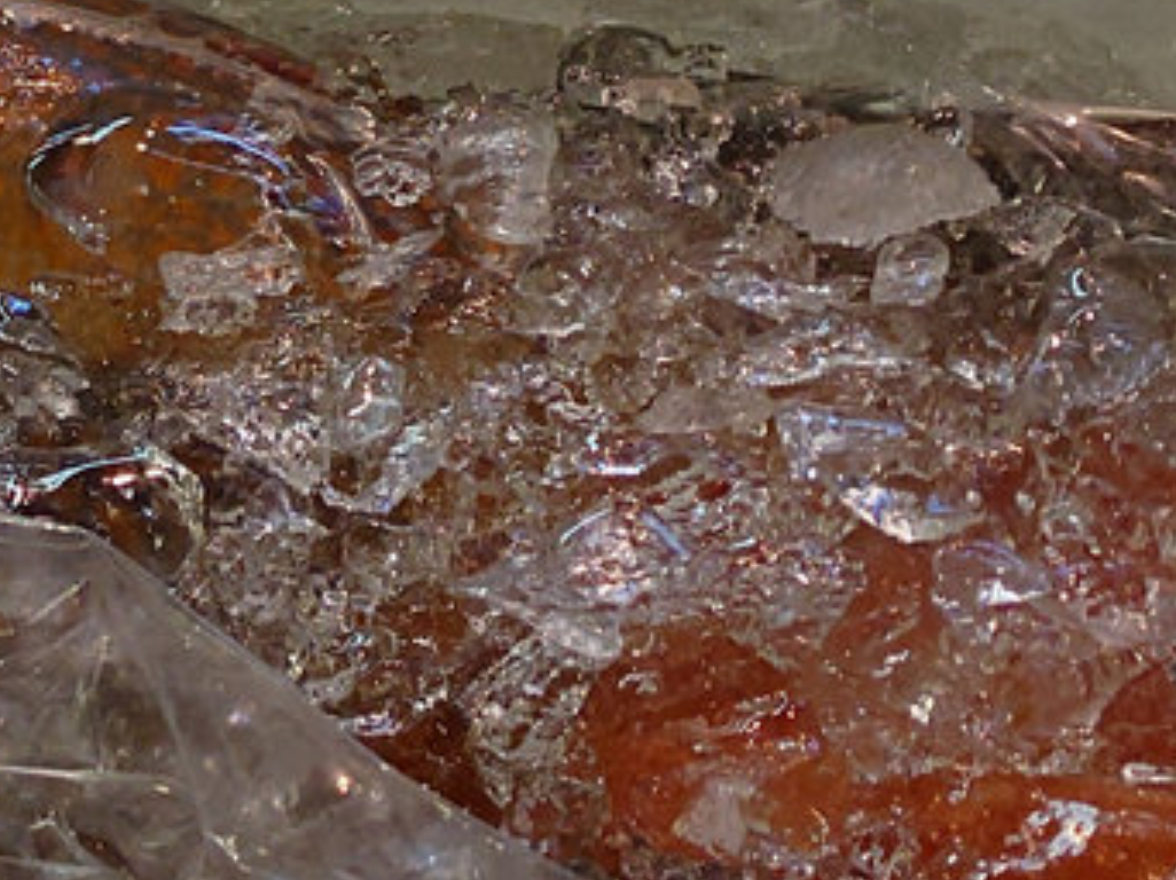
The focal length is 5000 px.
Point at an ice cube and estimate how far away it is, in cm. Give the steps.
Location: (875, 183)
Edge pixels: (768, 190), (992, 177)
Span in pixels = sqrt((992 - 768)**2 + (190 - 177)**2) = 224 px
Physical span ~ 3.4 cm
Depth = focal length * physical span / span in pixels = 5000 * 3.4 / 224 = 75.9 cm
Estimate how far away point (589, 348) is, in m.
0.724
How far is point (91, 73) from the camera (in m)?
0.770
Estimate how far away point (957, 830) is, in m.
0.643
